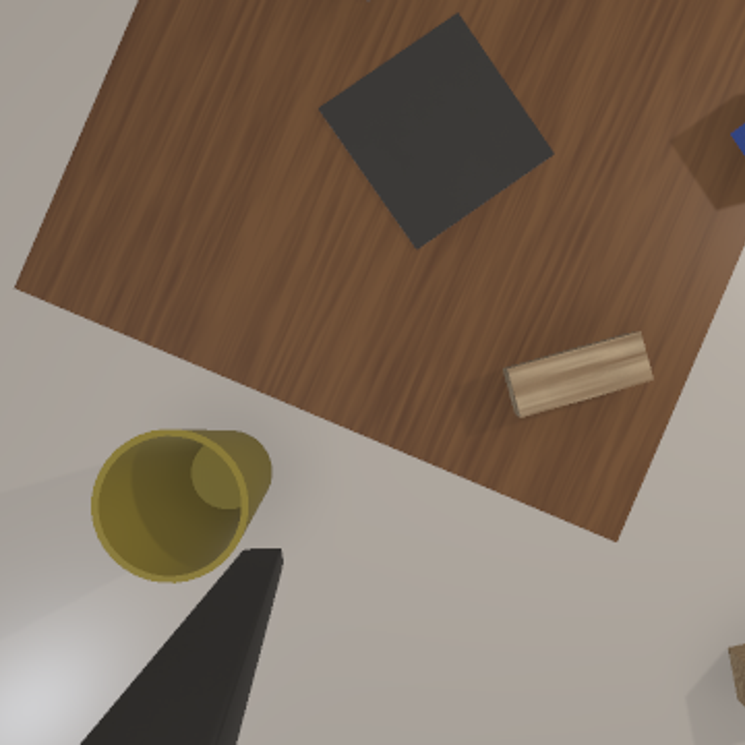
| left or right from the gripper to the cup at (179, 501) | left |
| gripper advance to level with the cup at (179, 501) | 18.4 centimetres |
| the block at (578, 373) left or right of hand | right |
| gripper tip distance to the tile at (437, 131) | 30.2 centimetres |
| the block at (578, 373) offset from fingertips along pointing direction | 22.1 centimetres |
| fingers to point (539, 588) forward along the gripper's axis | 18.6 centimetres |
